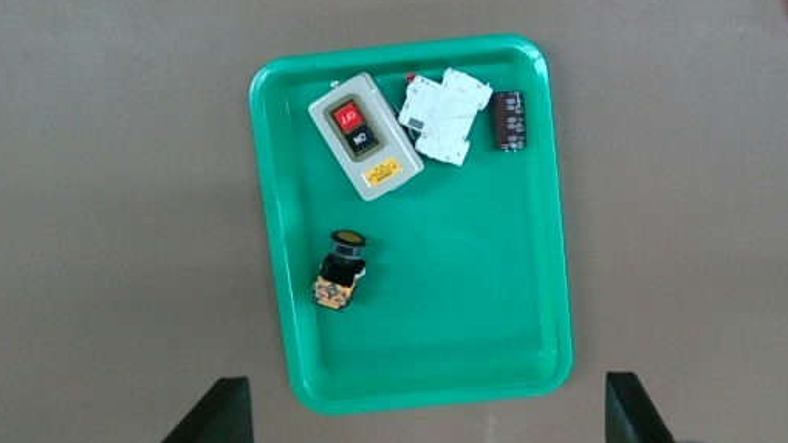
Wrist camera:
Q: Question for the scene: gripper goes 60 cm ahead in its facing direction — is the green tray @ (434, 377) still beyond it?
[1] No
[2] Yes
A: [1]
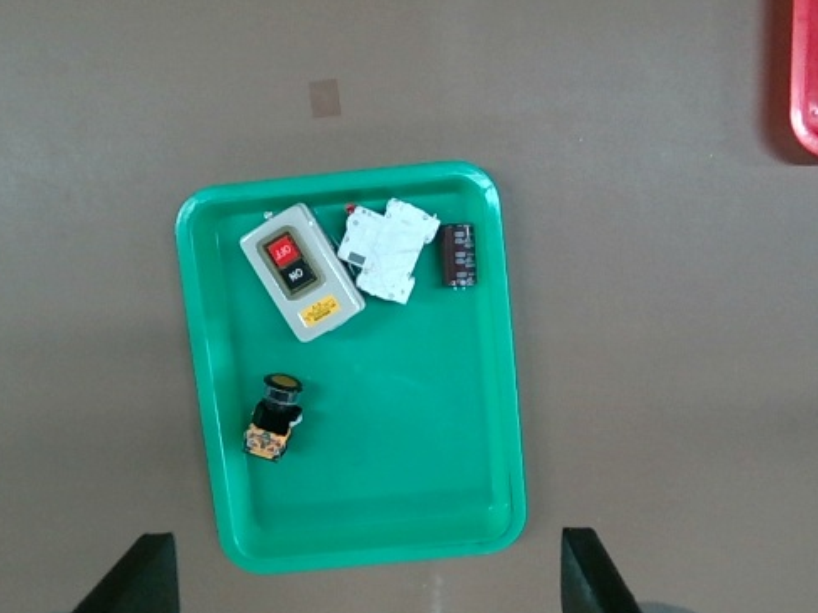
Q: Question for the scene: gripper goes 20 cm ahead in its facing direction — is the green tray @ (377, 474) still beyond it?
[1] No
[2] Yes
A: [2]
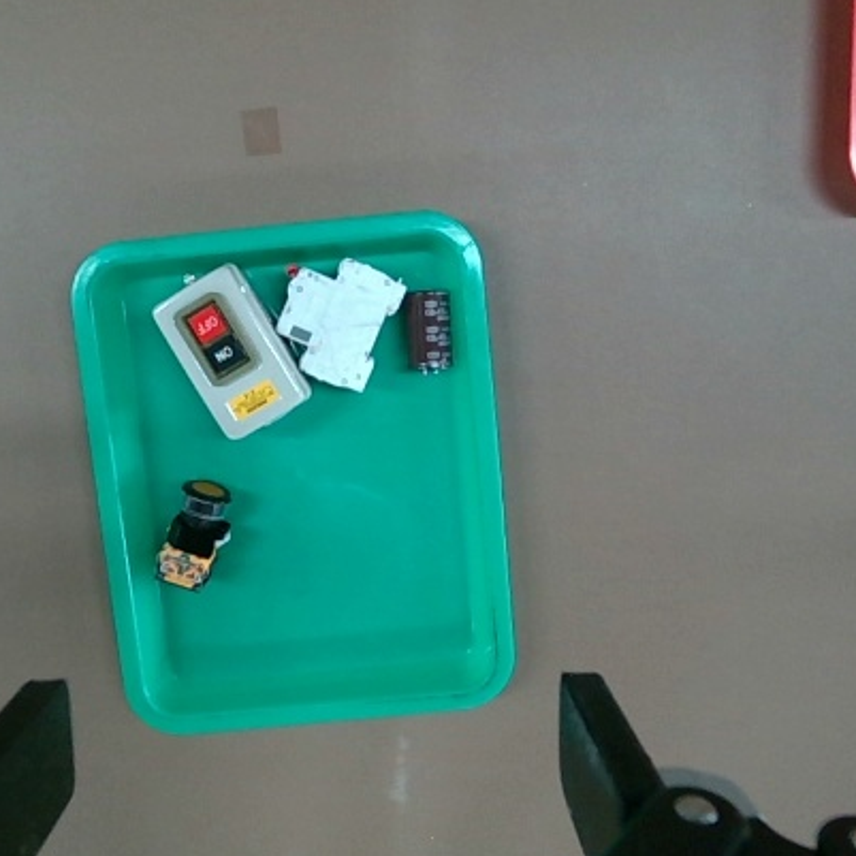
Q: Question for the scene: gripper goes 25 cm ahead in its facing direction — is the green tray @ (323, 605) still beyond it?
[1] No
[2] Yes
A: [2]
